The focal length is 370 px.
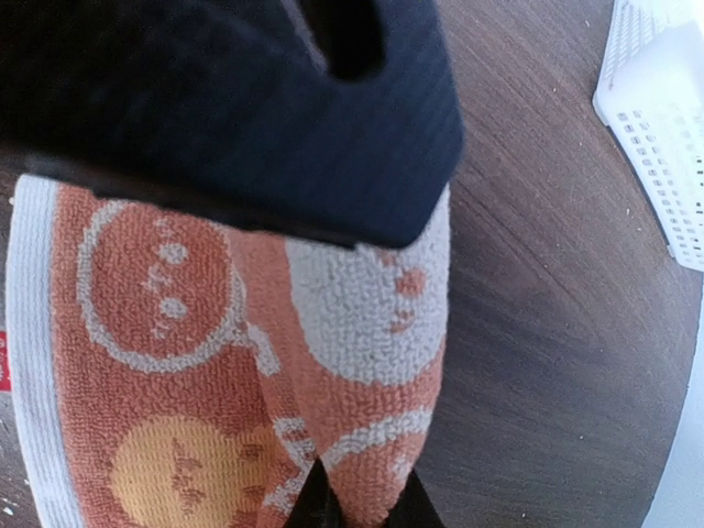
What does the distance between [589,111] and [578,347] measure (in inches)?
6.28

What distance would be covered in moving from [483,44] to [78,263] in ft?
0.67

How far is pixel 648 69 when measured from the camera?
16.2 cm

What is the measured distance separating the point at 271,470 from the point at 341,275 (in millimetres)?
71

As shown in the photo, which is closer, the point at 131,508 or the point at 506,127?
the point at 131,508

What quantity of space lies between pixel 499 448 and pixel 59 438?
175mm

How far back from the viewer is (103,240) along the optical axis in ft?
0.29

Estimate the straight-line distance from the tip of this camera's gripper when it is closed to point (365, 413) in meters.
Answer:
0.04

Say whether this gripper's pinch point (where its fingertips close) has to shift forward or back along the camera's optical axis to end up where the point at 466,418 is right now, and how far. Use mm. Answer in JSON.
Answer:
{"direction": "forward", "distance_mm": 53}

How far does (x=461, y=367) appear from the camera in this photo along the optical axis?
5.71 inches

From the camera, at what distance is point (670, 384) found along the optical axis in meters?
0.26

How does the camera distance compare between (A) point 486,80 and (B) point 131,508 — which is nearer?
(B) point 131,508

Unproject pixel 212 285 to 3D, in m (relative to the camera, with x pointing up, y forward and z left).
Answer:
(-0.007, 0.098, 0.040)

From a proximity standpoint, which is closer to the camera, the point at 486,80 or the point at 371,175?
the point at 371,175

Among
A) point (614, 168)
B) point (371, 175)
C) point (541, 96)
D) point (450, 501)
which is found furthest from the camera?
point (614, 168)

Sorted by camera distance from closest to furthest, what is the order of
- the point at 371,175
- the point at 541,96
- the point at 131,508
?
1. the point at 371,175
2. the point at 131,508
3. the point at 541,96

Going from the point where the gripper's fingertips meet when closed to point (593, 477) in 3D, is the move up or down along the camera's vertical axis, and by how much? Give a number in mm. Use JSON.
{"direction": "down", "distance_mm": 95}

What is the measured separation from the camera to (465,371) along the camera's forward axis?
0.478 ft

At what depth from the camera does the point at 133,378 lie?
8.5 cm

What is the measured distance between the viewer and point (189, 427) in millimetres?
90

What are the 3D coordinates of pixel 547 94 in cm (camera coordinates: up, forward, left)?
(10.1, 18.9, -11.4)

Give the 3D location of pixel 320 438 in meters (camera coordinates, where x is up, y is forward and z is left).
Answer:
(-0.033, 0.065, 0.007)

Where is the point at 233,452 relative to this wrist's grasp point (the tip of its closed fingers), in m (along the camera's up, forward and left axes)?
(0.000, 0.001, 0.037)

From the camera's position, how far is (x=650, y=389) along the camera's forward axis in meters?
0.23

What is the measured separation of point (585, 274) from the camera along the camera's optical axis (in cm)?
18.9

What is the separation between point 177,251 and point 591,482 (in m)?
0.28

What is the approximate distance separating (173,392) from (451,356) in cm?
10.3
